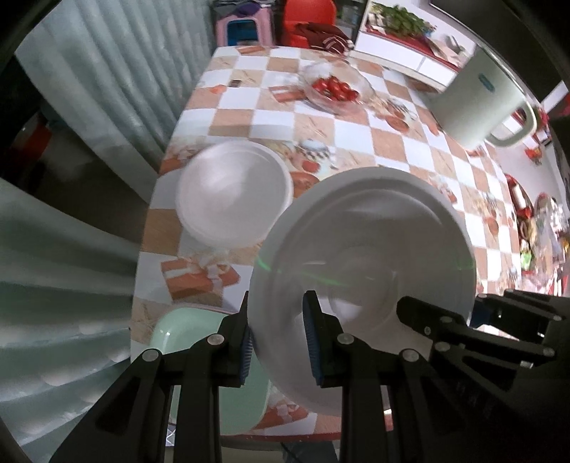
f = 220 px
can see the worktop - YES.
